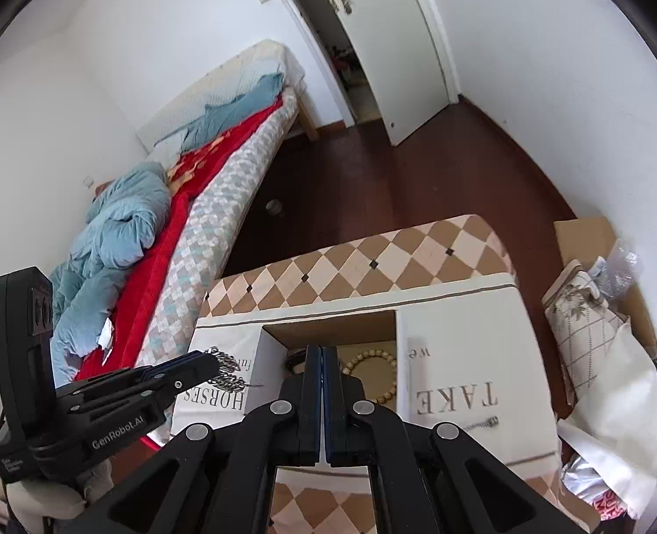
From the lens, the surface at (118,217) is about 0.71 metres away.
Between the clasp at (483,423) and the surface at (443,122), the greater distance from the camera belongs to the surface at (443,122).
Looking through the camera, the surface at (371,392) is about 0.30 metres away.
Between the surface at (121,163) and the surface at (252,248), the more distant from the lens is the surface at (121,163).
The surface at (121,163) and the clasp at (483,423) are 2.79 metres apart.
Looking through the camera, the surface at (382,200) is about 1.24 metres away.
The photo places the surface at (422,166) at a depth of 1.30 metres.
